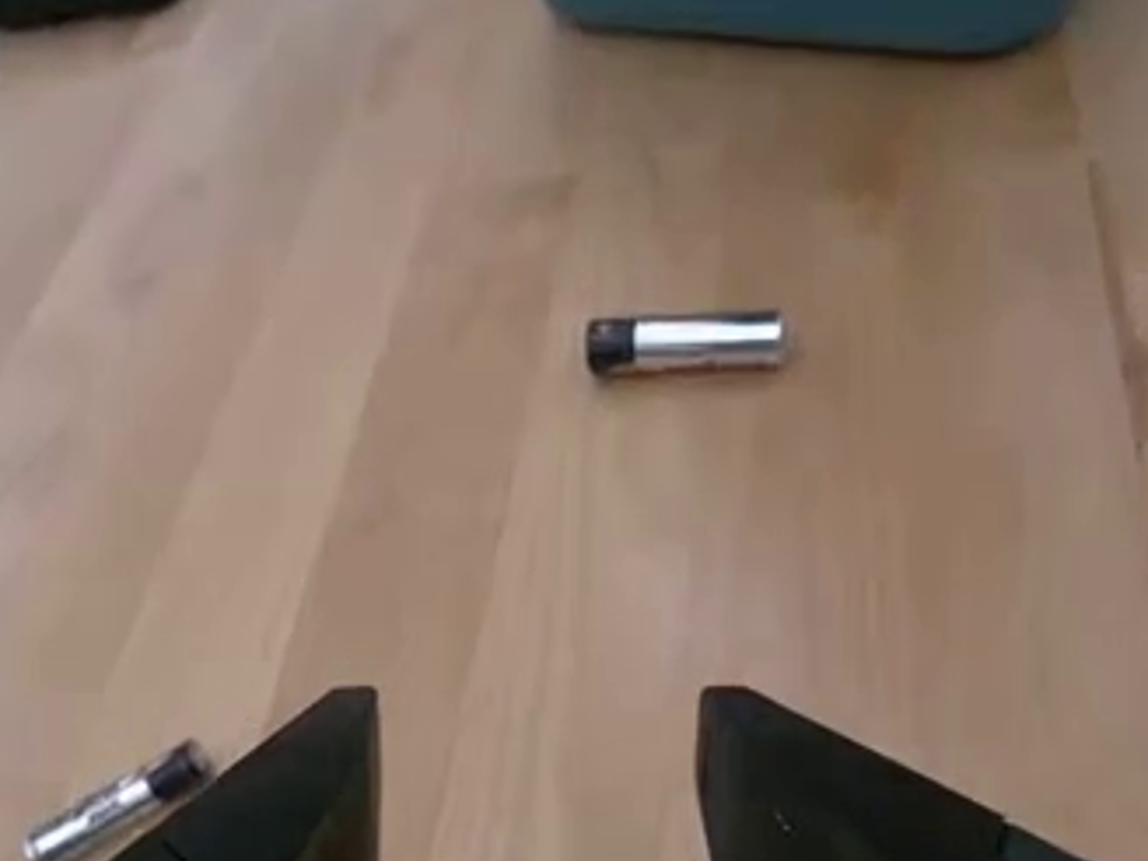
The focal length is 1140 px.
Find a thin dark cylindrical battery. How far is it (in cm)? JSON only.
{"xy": [701, 341], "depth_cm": 28.4}
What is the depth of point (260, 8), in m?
0.49
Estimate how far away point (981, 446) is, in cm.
25.3
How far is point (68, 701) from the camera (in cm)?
28.3
